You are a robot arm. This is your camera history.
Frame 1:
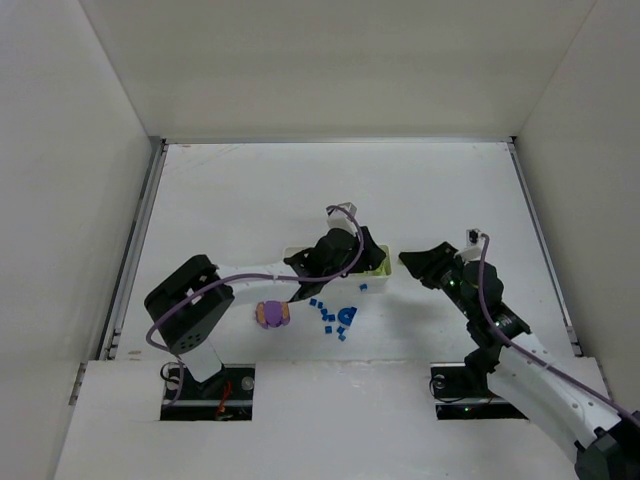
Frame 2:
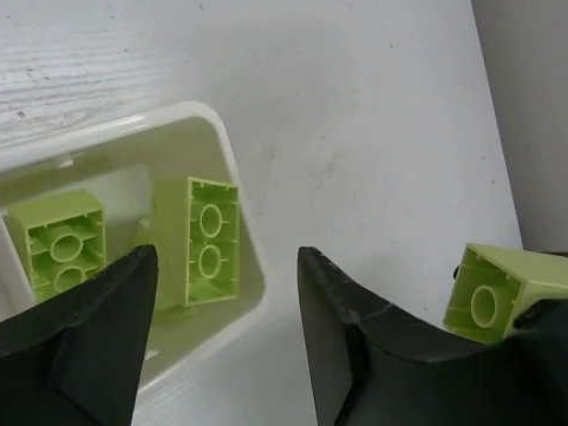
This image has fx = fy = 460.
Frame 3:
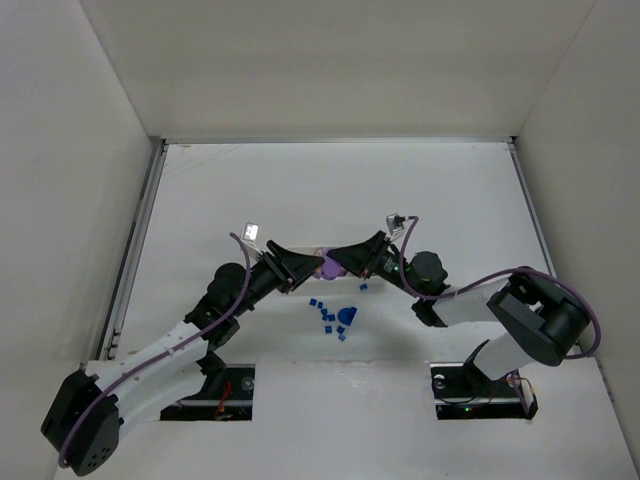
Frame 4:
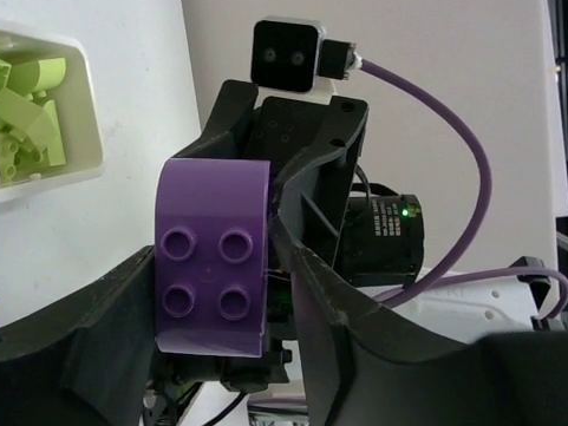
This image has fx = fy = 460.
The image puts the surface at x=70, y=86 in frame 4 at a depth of 32.4 centimetres.
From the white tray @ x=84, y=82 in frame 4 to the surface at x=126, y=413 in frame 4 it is 28.5 centimetres.
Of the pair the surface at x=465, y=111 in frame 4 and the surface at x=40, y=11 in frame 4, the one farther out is the surface at x=465, y=111 in frame 4.
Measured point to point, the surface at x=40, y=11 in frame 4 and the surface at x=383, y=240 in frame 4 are 33.6 centimetres apart.
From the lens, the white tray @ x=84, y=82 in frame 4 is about 32.5 centimetres away.
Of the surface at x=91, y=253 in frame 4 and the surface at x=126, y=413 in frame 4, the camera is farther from the surface at x=91, y=253 in frame 4.
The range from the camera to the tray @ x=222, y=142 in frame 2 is 19.5 centimetres.
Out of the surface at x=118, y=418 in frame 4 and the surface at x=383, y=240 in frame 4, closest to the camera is the surface at x=118, y=418 in frame 4.
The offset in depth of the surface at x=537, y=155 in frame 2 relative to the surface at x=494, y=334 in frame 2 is 40.4 centimetres.
